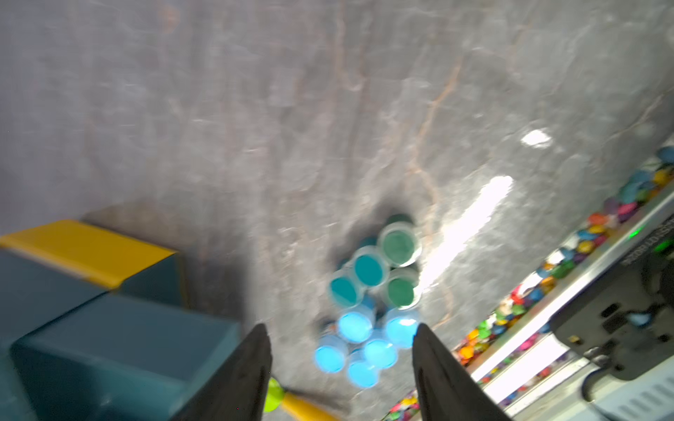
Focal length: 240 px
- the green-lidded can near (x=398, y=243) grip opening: 3.2cm
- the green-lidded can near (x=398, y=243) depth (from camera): 19.2cm
